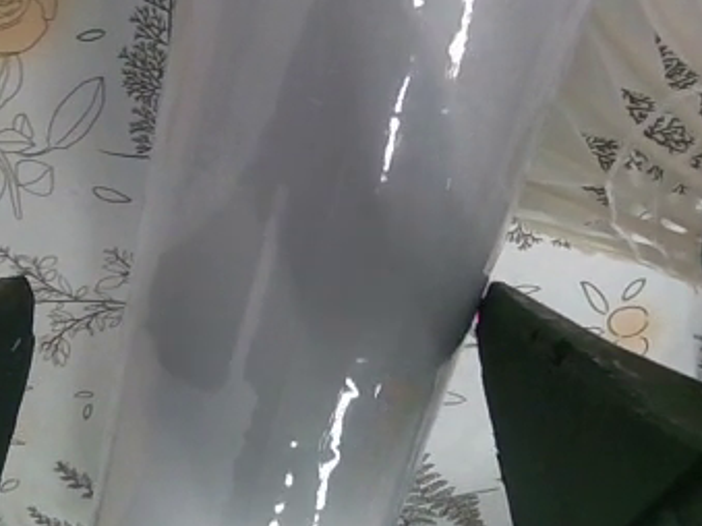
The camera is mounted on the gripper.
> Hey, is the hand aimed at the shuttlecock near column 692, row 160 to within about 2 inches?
no
